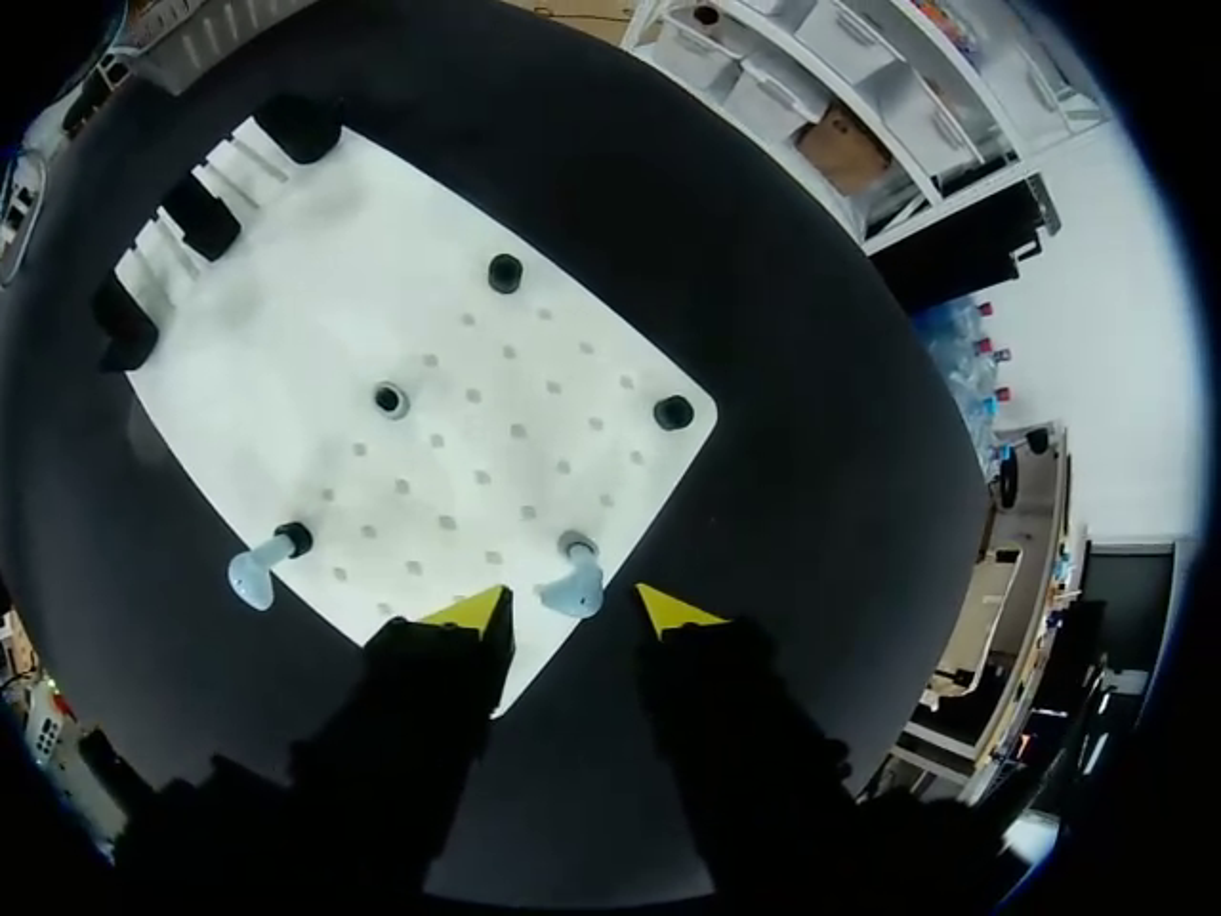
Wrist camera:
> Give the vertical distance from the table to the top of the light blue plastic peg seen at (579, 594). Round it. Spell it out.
four centimetres
